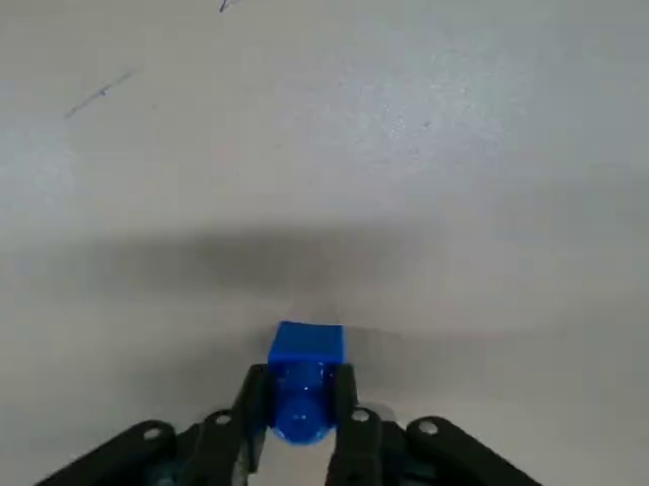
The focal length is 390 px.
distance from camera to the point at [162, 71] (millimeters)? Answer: Roughly 175 mm.
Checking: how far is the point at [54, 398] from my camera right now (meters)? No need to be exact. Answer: Close to 0.20 m.
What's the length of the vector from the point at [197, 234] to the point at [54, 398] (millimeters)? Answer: My estimate is 115 mm.
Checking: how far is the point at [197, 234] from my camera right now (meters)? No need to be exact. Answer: I'd say 0.18 m.
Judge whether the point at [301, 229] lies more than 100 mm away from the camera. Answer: yes
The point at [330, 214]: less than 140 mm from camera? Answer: no
